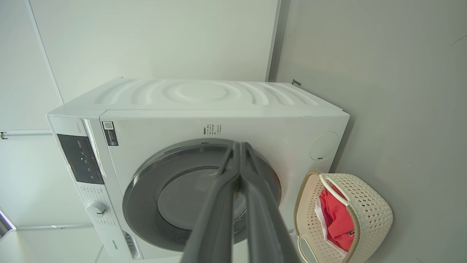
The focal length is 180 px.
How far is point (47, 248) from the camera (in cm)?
112.6
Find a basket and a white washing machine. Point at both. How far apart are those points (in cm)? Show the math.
Basket: at (367, 206), depth ~ 42.0 cm
White washing machine: at (145, 132), depth ~ 46.5 cm
Gap across the image ~ 58.9 cm
Depth gap = 46.5 - 42.0 = 4.5 cm
Total distance = sqrt(gap across the image**2 + depth gap**2) = sqrt(58.9**2 + 4.5**2) = 59.1 cm
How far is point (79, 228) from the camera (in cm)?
125.8
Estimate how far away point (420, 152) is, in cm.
38.4
